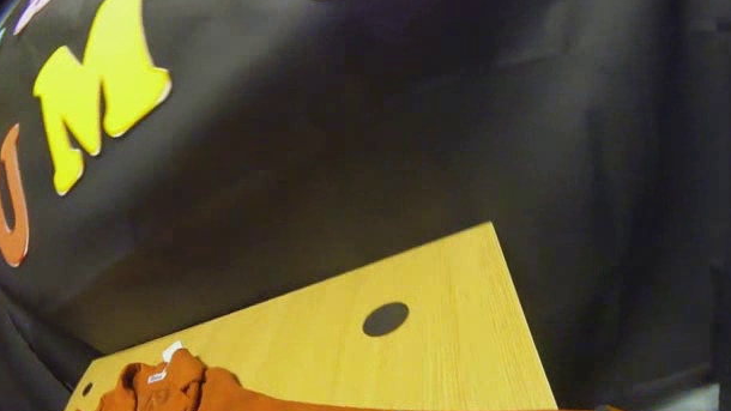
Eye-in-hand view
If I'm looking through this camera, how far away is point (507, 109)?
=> 46.1 cm
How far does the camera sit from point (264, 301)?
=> 62.5 cm
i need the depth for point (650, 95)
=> 41.5 cm
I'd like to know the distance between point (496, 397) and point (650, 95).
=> 49.4 cm
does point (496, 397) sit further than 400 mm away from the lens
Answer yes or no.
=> No
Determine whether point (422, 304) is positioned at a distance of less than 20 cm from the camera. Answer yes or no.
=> No
